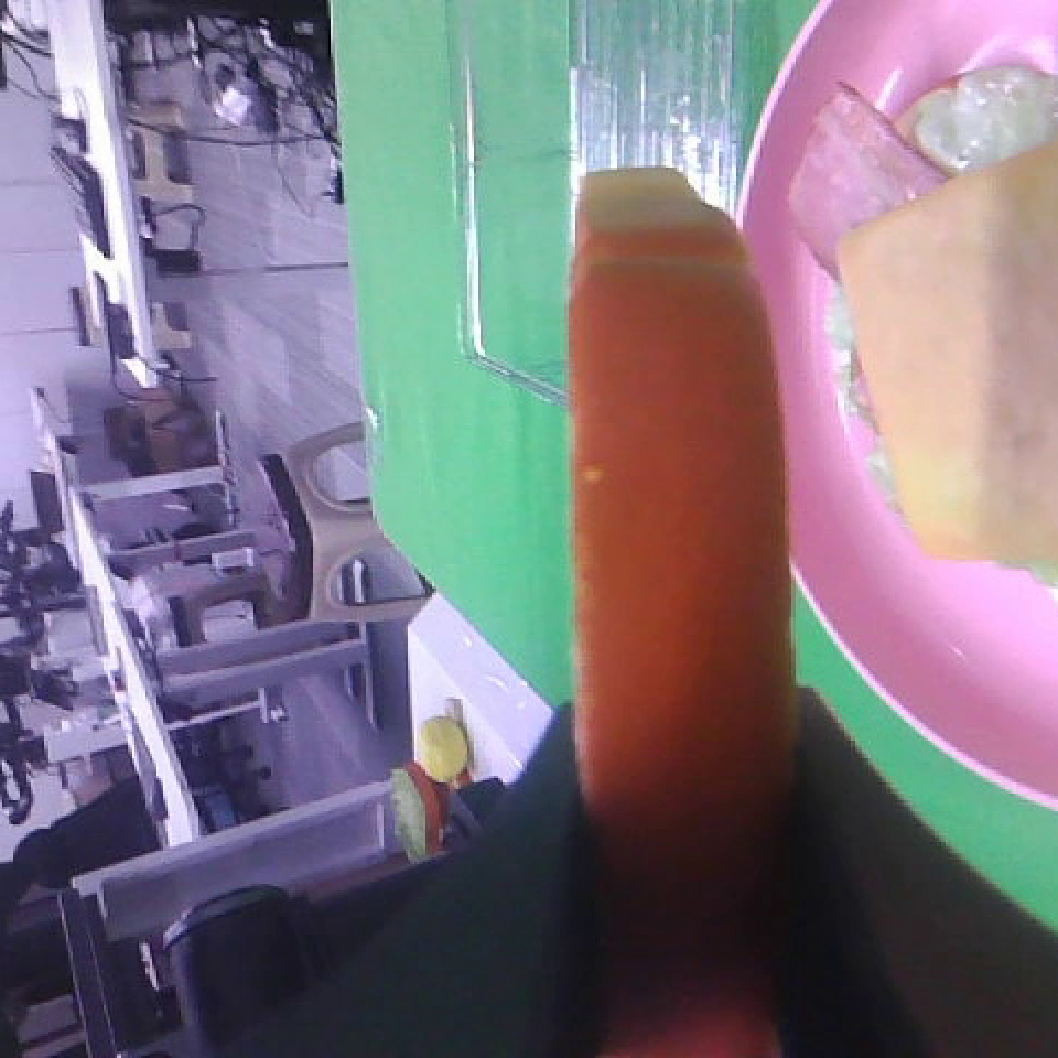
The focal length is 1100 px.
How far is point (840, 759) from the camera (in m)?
0.100
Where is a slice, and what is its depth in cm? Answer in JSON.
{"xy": [986, 287], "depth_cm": 24.5}
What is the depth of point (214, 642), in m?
3.311
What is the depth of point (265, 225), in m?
3.555
